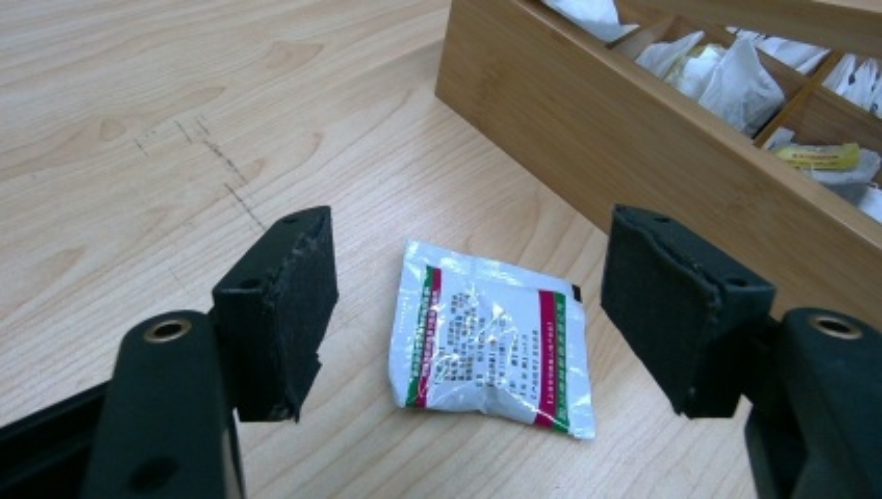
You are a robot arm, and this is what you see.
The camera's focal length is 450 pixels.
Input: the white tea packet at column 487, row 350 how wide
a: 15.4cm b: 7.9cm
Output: b: 7.9cm
